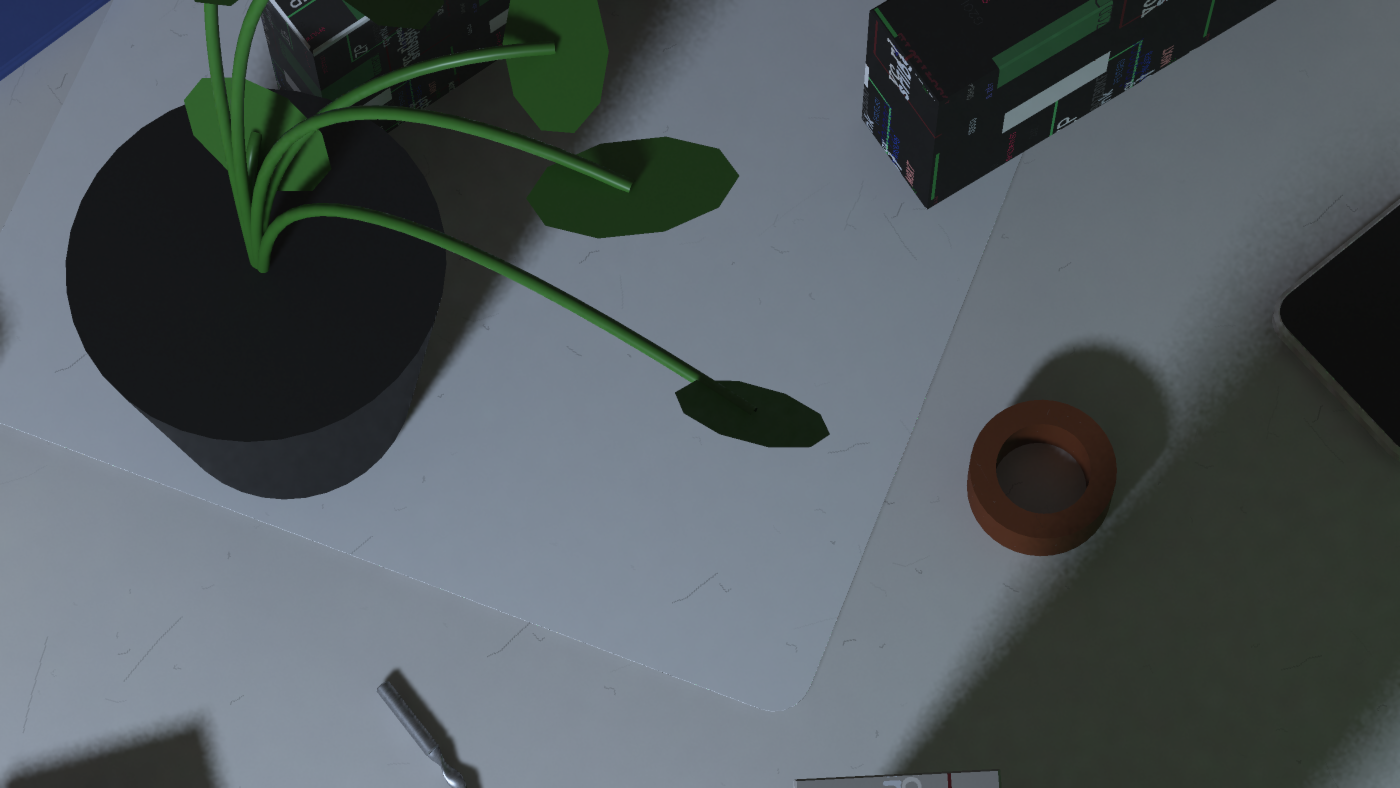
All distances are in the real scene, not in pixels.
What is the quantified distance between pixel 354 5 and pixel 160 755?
14.96 inches

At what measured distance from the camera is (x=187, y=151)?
1361 mm

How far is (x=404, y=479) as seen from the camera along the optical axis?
1438 millimetres

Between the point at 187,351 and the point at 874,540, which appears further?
the point at 874,540

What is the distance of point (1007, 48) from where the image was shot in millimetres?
1394

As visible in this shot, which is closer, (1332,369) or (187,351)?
(187,351)

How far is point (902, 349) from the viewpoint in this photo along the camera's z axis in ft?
4.769

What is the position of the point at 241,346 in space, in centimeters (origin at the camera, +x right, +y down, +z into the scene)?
(-14.6, -1.5, 133.8)

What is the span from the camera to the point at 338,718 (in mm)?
1410

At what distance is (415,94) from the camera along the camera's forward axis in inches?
57.88

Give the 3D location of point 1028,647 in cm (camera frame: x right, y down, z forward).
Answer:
(11.0, 8.5, 141.7)

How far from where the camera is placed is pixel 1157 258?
57.68 inches

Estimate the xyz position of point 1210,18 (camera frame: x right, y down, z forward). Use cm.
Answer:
(17.8, -13.1, 147.2)

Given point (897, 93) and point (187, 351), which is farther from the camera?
point (897, 93)

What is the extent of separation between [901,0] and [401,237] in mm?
188

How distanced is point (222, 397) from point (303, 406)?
0.085 feet

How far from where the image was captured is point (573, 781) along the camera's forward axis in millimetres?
1402

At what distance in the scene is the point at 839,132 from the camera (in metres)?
1.482

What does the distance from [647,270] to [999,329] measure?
0.406ft

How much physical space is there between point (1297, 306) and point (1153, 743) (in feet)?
0.534

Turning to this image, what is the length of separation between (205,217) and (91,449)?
0.127 meters
